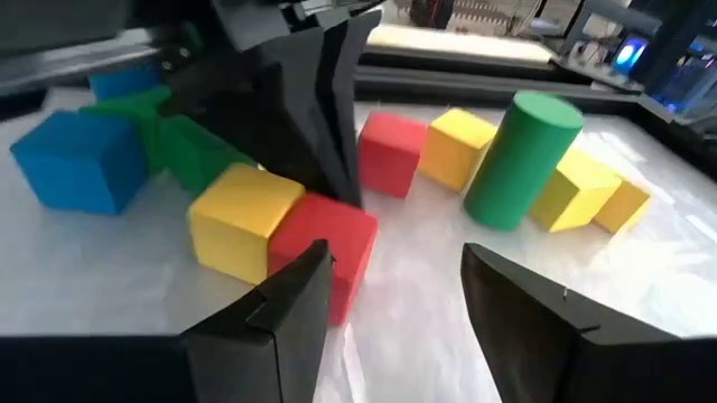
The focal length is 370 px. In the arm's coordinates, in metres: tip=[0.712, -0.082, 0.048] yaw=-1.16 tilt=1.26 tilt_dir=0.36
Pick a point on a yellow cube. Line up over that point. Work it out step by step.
Yellow cube: at (242, 218)
Going straight down, the gripper lands at: (372, 326)
Error right in the image ~ -0.048 m
Error up in the image ~ 0.017 m
Image right, in the arm's axes = (cos(yaw), sin(yaw)) = (cos(-1.16), sin(-1.16)) = (0.399, -0.917)
Image up, in the arm's axes = (-sin(yaw), cos(yaw)) = (0.917, 0.399)
Move = error right * image right + error up * image up = -0.048 * (0.399, -0.917) + 0.017 * (0.917, 0.399) = (-0.004, 0.051) m
Goal = tip + move = (0.712, -0.082) + (-0.004, 0.051) = (0.708, -0.031) m
Length of the move = sqrt((-0.004)**2 + 0.051**2) = 0.051 m
Lined up already (within 0.02 m)? 0.051 >= 0.02, so no
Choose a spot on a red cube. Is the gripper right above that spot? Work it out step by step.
Red cube: at (338, 225)
Going straight down, the gripper lands at: (372, 326)
Error right in the image ~ -0.016 m
Error up in the image ~ 0.020 m
Image right, in the arm's axes = (cos(yaw), sin(yaw)) = (cos(-1.16), sin(-1.16)) = (0.399, -0.917)
Image up, in the arm's axes = (-sin(yaw), cos(yaw)) = (0.917, 0.399)
Move = error right * image right + error up * image up = -0.016 * (0.399, -0.917) + 0.020 * (0.917, 0.399) = (0.012, 0.023) m
Goal = tip + move = (0.712, -0.082) + (0.012, 0.023) = (0.724, -0.059) m
Length of the move = sqrt(0.012**2 + 0.023**2) = 0.026 m
Lined up (within 0.02 m)? 0.026 >= 0.02, so no
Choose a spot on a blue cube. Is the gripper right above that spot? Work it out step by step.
Blue cube: at (77, 162)
Going straight down, the gripper lands at: (372, 326)
Error right in the image ~ -0.112 m
Error up in the image ~ 0.037 m
Image right, in the arm's axes = (cos(yaw), sin(yaw)) = (cos(-1.16), sin(-1.16)) = (0.399, -0.917)
Image up, in the arm's axes = (-sin(yaw), cos(yaw)) = (0.917, 0.399)
Move = error right * image right + error up * image up = -0.112 * (0.399, -0.917) + 0.037 * (0.917, 0.399) = (-0.011, 0.117) m
Goal = tip + move = (0.712, -0.082) + (-0.011, 0.117) = (0.701, 0.035) m
Length of the move = sqrt((-0.011)**2 + 0.117**2) = 0.118 m
Lined up (within 0.02 m)? 0.118 >= 0.02, so no
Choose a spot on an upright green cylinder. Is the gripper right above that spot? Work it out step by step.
Upright green cylinder: at (521, 157)
Going straight down, the gripper lands at: (372, 326)
Error right in the image ~ 0.061 m
Error up in the image ~ 0.063 m
Image right, in the arm's axes = (cos(yaw), sin(yaw)) = (cos(-1.16), sin(-1.16)) = (0.399, -0.917)
Image up, in the arm's axes = (-sin(yaw), cos(yaw)) = (0.917, 0.399)
Move = error right * image right + error up * image up = 0.061 * (0.399, -0.917) + 0.063 * (0.917, 0.399) = (0.082, -0.031) m
Goal = tip + move = (0.712, -0.082) + (0.082, -0.031) = (0.794, -0.113) m
Length of the move = sqrt(0.082**2 + (-0.031)**2) = 0.088 m
Lined up (within 0.02 m)? 0.088 >= 0.02, so no
